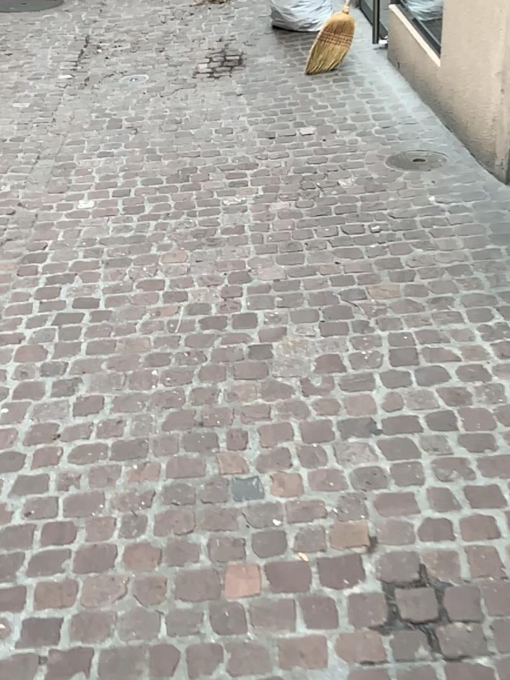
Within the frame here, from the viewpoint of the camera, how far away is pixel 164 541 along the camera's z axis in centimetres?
234

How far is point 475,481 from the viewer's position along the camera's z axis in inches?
96.9

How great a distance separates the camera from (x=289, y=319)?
10.6ft

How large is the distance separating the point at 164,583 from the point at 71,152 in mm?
3099

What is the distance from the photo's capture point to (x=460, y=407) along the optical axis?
8.99 ft

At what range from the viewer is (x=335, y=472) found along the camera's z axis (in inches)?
99.7

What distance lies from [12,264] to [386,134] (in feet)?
6.77

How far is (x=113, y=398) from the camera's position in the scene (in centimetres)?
291

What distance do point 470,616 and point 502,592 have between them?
0.10m

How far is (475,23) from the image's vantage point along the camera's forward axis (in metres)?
4.24

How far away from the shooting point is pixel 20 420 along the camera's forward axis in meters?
2.83

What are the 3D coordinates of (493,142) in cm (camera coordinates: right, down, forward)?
(100, -83, 414)

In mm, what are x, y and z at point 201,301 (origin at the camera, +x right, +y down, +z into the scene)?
(-185, -136, 3403)

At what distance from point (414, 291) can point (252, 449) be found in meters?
1.00

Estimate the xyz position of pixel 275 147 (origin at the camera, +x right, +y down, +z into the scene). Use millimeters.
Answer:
(102, -935, 4745)

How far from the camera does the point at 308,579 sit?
2.21 metres
